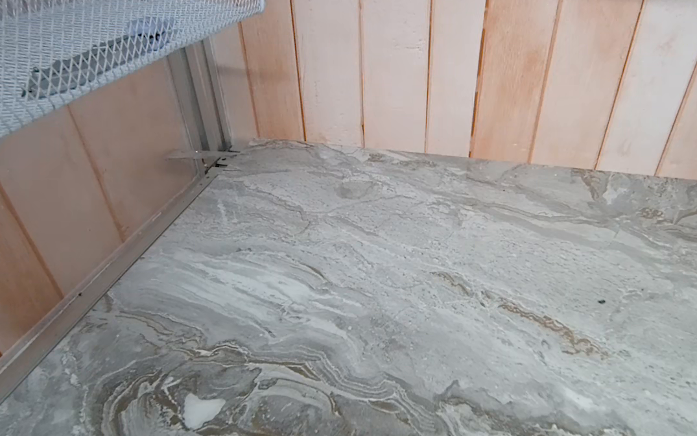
How far away does the spot at pixel (280,352) sit from the point where this was shot? Use millimetres.
262 mm
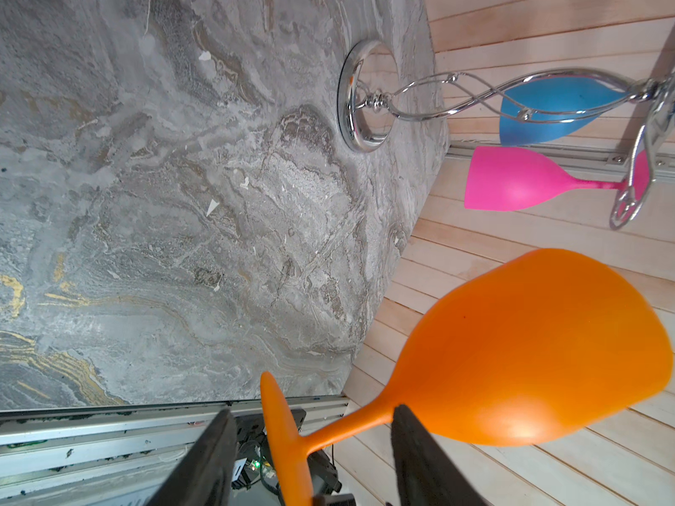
How far away does the spot at pixel (422,47) sit from the point where this was shot? Use millimetres.
563 mm
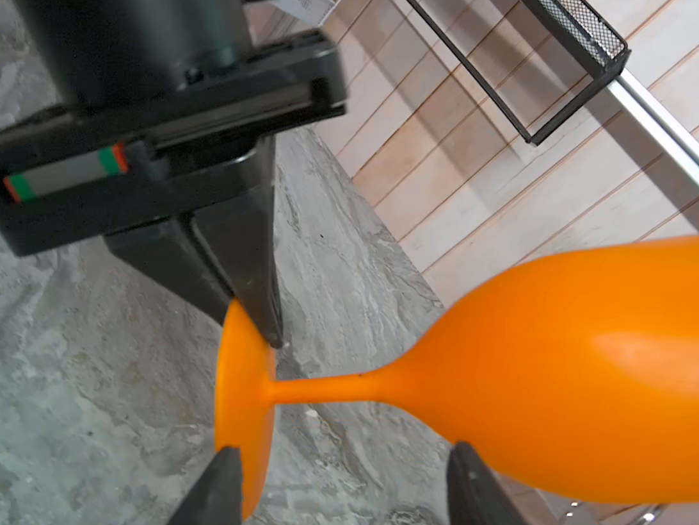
How far away does the spot at pixel (372,156) sit from the point where this was shot? Use millimetres.
749 mm
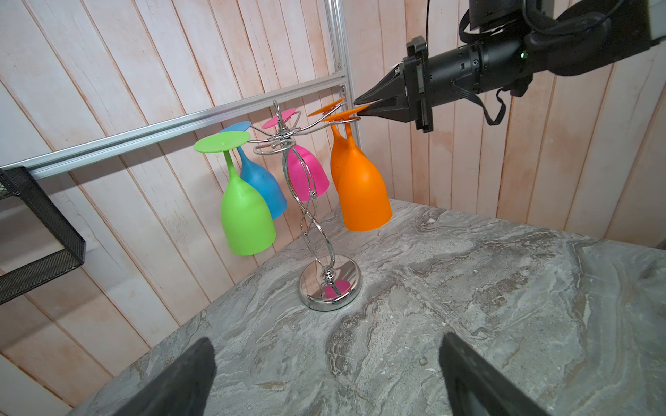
How far away does the spot at pixel (106,93) sit from the point where this was shot? Use millimetres.
419 mm
